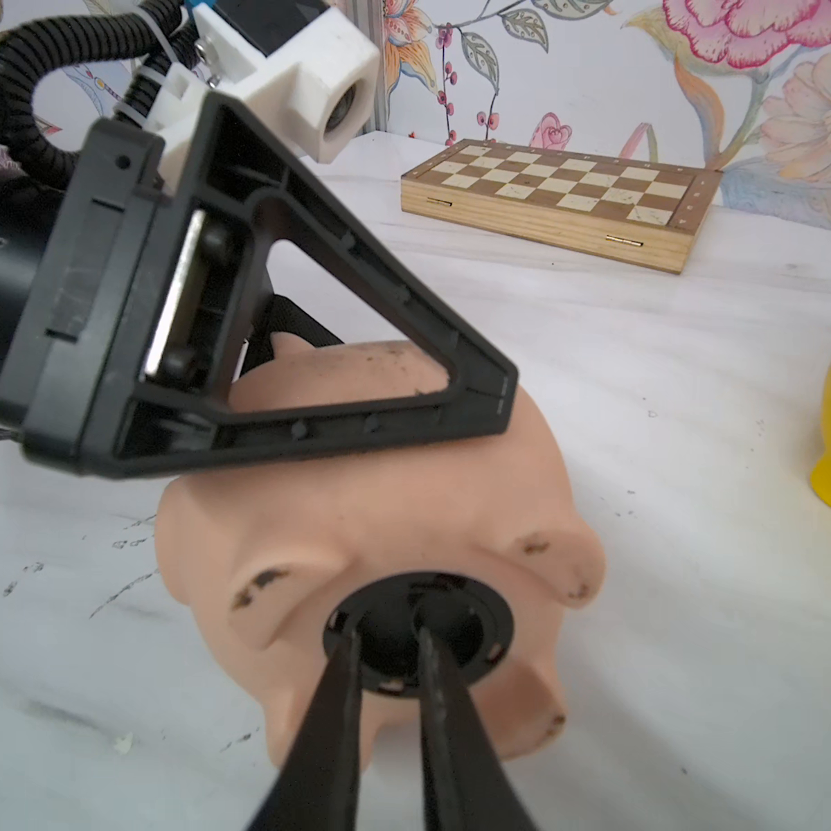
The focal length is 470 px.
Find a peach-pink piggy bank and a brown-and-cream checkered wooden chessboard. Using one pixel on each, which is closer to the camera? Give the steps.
Peach-pink piggy bank: pixel (284, 541), depth ≈ 8.9 cm
Brown-and-cream checkered wooden chessboard: pixel (620, 209), depth ≈ 34.8 cm
Compare the depths: 8.9 < 34.8
Closer to the camera: peach-pink piggy bank
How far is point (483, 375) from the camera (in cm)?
9.6
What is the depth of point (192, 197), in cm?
8.4
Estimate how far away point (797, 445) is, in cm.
21.8
